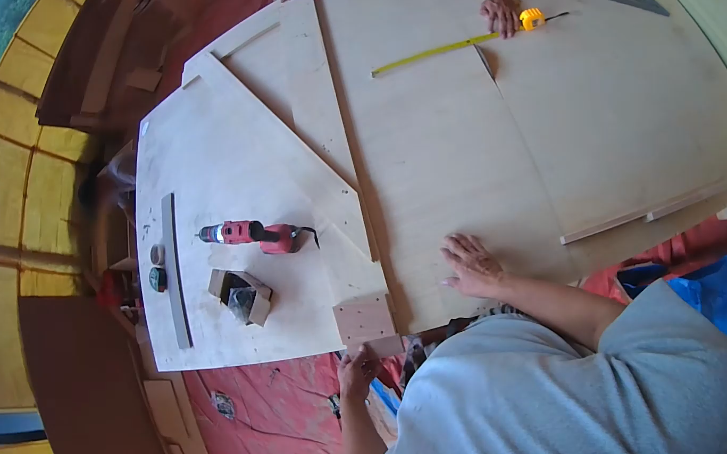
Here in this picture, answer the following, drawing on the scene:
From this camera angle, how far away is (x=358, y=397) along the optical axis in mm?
668

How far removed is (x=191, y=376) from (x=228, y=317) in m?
1.44

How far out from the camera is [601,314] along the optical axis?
0.35m

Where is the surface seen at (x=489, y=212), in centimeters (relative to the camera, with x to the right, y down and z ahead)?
(30.2, -3.5, 74.6)

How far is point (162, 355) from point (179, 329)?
0.20 m

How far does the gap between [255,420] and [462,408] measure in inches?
78.95

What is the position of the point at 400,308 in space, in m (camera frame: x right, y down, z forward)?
(0.088, 0.200, 0.784)

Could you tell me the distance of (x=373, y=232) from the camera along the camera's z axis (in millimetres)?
837

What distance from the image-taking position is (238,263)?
0.99 meters

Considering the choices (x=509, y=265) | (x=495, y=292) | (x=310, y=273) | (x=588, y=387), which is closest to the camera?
(x=588, y=387)

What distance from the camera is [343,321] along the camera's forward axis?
79.4 centimetres

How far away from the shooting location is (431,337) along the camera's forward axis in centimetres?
81.3

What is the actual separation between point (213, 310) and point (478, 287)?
0.86 meters

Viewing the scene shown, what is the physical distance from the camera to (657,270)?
1035mm

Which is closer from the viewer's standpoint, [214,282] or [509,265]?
[509,265]

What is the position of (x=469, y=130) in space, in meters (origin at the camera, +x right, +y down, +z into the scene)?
(0.268, -0.249, 0.786)

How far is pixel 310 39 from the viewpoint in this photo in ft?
3.22

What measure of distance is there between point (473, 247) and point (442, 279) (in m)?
0.11

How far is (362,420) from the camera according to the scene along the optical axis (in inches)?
23.88

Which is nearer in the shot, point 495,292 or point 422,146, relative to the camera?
point 495,292

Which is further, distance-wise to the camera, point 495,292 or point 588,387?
point 495,292

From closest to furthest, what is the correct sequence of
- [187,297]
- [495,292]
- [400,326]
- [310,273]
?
[495,292], [400,326], [310,273], [187,297]

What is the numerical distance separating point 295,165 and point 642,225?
3.037 feet
